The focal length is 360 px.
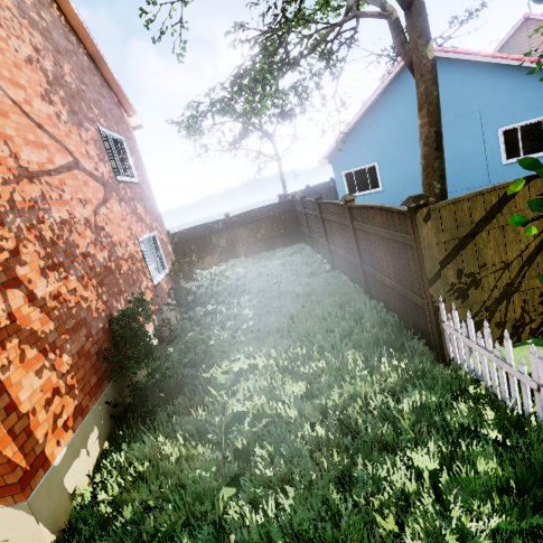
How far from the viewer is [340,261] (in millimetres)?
10887

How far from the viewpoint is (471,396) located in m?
4.50

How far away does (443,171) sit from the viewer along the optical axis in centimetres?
843

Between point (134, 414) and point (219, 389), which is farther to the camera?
point (219, 389)

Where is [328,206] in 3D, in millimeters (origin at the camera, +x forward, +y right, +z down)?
(10434, 1606, -1868)

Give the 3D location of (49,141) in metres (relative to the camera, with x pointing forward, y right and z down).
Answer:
(6.23, -4.03, -2.36)

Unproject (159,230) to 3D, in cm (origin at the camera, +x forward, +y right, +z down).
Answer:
(1206, -387, -142)

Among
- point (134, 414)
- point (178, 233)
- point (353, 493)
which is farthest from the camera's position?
point (178, 233)

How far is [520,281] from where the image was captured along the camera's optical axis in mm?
5444

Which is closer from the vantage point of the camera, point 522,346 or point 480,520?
point 480,520

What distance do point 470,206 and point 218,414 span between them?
4.76 metres

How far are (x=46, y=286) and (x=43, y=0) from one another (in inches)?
275

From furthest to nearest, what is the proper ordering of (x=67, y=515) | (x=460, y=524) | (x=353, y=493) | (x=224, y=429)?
(x=224, y=429) → (x=67, y=515) → (x=353, y=493) → (x=460, y=524)

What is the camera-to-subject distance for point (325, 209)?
1101 centimetres

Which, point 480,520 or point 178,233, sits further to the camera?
point 178,233

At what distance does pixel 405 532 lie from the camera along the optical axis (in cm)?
330

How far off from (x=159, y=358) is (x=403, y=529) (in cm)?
457

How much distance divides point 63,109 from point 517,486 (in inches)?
363

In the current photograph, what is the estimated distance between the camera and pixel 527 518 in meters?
3.16

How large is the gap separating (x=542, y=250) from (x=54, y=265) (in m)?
7.20

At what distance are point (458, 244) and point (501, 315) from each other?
4.24 ft

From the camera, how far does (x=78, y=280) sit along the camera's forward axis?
234 inches

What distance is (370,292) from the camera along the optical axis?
8.68 m
